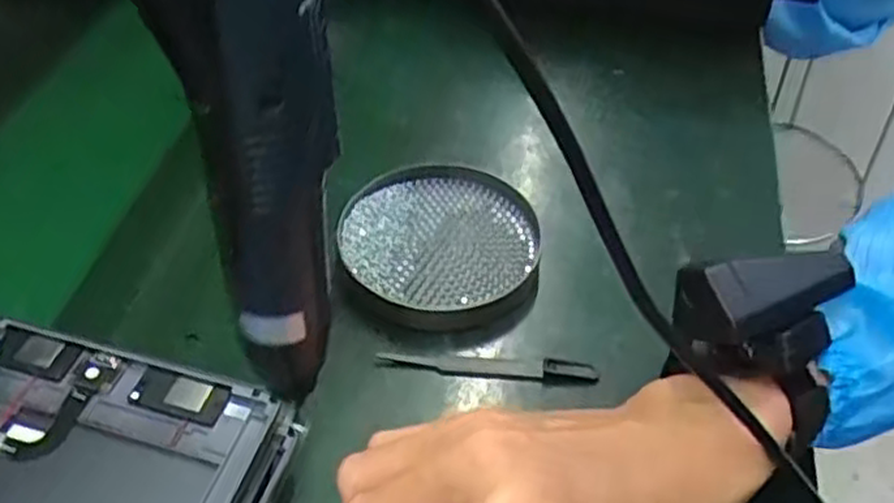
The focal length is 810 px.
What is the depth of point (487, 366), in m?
0.41
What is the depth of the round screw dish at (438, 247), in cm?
45.9
